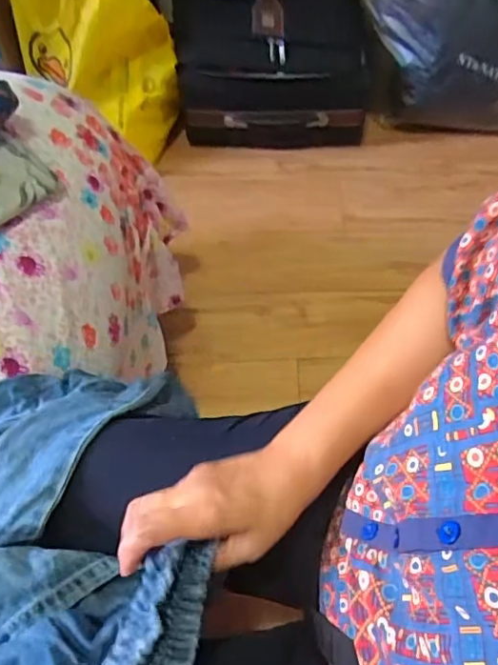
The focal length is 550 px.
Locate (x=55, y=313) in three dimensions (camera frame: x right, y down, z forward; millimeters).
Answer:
(-203, -13, 646)

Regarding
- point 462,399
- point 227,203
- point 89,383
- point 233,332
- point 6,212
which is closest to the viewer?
point 462,399

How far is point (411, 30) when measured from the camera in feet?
4.42

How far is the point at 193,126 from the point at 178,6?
243 mm

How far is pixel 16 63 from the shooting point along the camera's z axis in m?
1.48

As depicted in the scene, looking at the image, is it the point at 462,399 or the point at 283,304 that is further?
the point at 283,304

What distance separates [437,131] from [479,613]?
1424mm

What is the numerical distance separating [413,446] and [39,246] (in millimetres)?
505

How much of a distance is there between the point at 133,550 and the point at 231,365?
29.37 inches

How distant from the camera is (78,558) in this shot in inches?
17.71

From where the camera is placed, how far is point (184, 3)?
1.38m

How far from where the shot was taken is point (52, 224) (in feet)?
2.26

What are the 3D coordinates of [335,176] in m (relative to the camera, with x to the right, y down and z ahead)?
(0.224, -0.366, 1.391)

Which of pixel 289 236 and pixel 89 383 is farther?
pixel 289 236

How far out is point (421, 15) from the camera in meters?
1.32

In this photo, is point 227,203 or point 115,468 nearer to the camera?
point 115,468

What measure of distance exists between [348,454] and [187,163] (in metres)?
1.16

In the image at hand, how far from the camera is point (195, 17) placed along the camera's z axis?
1399 millimetres

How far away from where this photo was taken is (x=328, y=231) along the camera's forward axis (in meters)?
1.29

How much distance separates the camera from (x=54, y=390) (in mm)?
580

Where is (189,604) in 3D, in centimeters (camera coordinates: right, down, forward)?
(-4.0, 19.2, 37.2)

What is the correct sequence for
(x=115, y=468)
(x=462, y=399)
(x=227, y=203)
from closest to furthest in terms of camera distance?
(x=462, y=399) → (x=115, y=468) → (x=227, y=203)

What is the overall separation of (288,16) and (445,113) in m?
0.43
